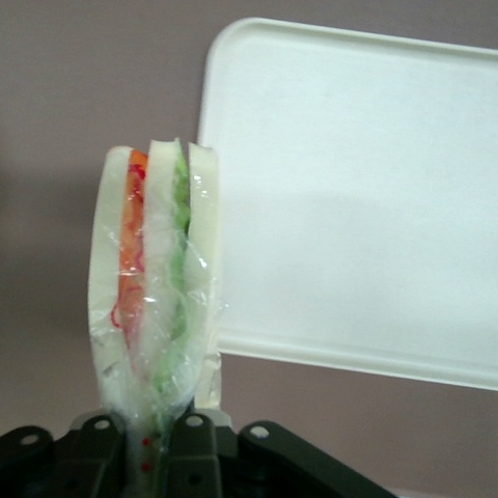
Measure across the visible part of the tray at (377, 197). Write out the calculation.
Physical span ~ 27.3 cm
Opposite edges: (355, 370), (400, 39)
Span in the image = sqrt((400 - 355)**2 + (370 - 39)**2) = 334 px
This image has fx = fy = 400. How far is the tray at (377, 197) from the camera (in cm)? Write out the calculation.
Distance = focal length * physical span / span in the image = 400 * 27.3 / 334 = 32.7 cm
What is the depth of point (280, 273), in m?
0.34
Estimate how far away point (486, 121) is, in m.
0.31
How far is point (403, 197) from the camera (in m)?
0.32
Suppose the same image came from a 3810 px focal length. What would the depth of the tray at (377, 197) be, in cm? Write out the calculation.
Distance = focal length * physical span / span in the image = 3810 * 27.3 / 334 = 311.4 cm
